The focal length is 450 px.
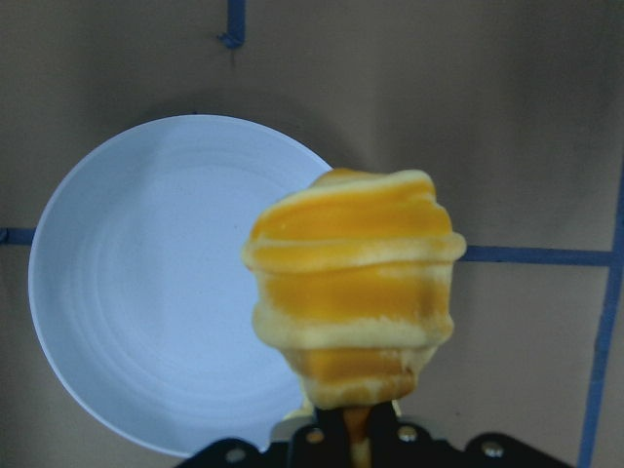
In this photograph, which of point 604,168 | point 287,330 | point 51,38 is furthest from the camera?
point 604,168

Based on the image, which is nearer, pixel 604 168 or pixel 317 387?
pixel 317 387

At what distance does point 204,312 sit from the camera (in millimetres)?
279

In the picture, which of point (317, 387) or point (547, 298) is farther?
point (547, 298)

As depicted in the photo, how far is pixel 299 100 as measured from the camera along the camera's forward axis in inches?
10.43

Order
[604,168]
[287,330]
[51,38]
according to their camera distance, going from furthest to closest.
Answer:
[604,168] > [51,38] > [287,330]

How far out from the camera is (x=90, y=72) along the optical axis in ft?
0.853

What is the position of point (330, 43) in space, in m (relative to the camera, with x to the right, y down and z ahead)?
(0.007, -0.108, 0.260)

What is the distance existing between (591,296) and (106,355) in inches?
12.21

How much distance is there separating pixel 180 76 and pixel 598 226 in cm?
27.2

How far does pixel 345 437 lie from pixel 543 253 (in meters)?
0.223

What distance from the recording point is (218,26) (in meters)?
0.257

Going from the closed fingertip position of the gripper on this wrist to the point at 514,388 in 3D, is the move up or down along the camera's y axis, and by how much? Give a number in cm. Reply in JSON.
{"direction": "down", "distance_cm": 4.5}

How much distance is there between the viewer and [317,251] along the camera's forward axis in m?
0.117

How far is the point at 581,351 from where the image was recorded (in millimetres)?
298

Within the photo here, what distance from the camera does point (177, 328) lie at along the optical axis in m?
0.280

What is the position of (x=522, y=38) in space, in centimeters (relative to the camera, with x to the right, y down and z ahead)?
(12.0, -11.3, 26.4)

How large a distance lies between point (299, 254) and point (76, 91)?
216mm

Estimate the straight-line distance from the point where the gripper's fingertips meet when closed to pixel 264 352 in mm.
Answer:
133

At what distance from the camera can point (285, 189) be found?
0.265 meters

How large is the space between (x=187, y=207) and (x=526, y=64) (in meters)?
0.218

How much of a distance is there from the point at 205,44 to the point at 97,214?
11.6cm

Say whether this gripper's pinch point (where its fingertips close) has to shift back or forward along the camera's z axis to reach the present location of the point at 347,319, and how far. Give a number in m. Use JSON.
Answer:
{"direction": "back", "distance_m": 0.042}

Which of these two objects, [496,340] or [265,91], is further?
[496,340]

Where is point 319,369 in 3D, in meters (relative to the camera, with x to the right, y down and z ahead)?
(0.000, 0.036, 0.118)

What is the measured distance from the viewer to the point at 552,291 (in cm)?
29.0

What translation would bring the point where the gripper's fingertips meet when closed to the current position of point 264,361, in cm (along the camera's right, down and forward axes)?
(-4.4, 2.3, 12.6)
